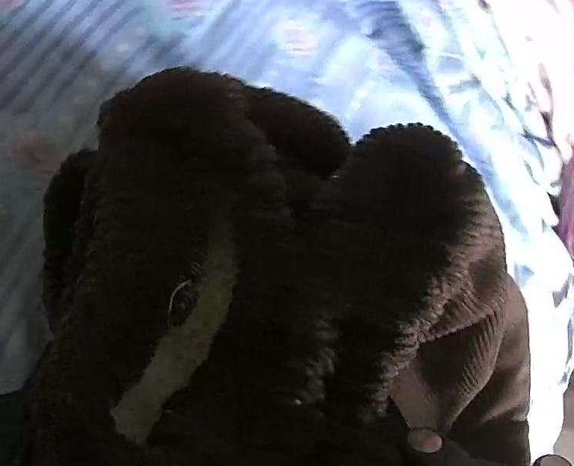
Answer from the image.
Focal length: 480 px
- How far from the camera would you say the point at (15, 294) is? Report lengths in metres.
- 0.128 meters.
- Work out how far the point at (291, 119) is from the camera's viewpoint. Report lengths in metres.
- 0.114 meters.
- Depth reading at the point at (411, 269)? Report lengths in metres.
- 0.085 meters.
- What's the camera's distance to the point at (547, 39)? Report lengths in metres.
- 0.449 meters.
